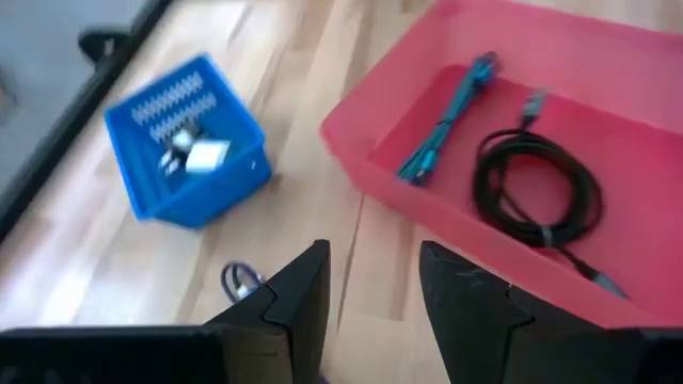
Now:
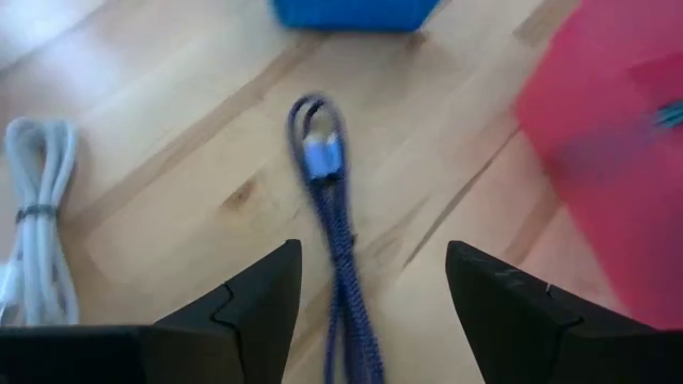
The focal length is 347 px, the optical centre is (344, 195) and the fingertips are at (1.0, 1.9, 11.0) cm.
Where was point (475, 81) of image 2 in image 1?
[323, 185]
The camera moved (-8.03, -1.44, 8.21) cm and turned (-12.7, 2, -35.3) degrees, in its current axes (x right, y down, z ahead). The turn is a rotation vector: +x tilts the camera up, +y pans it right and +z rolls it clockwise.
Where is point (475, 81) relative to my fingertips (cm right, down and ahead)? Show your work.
In image 1: (323, 185)
Lens distortion: small
With the camera's turn undone = (323, 185) rotated by (12.7, -2, 35.3) degrees = (344, 96)
Shift in x = 344 - 475 = -131 px
Pixels from centre = 344 - 344 = 0 px
Depth = (focal length * move right - pixels from centre * move ahead) / shift = (347 * (-8.03) - 0 * 8.21) / (-131) = (-2786.41 - 0) / (-131) = -2786.41 / (-131) = 21.3 cm
Right of the camera = (x - centre x) * depth / focal length = (475 - 344) * 21.3 / 347 = 8.0 cm
Down from the camera = (y - centre y) * depth / focal length = (81 - 195) * 21.3 / 347 = -7.0 cm
Offset = (right, down, depth) - fingertips = (8.0, -7.0, 21.3) - (1.0, 1.9, 11.0) = (7.0, -8.9, 10.3) cm
Would closing now pinch that exact spot? no
